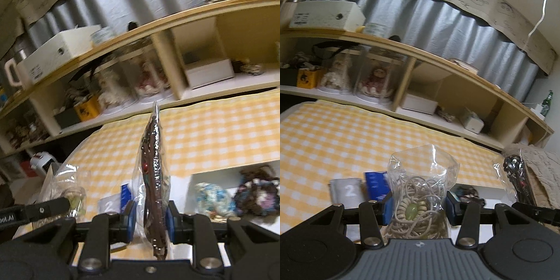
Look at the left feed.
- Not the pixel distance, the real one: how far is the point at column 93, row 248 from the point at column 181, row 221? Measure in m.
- Around 0.05 m.
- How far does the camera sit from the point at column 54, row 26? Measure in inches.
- Around 39 in.
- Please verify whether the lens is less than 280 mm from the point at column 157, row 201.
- Yes.
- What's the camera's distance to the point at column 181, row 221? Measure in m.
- Around 0.09 m.
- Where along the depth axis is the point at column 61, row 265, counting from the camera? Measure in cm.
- Around 5 cm.
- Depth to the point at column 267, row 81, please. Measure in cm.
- Around 56 cm.
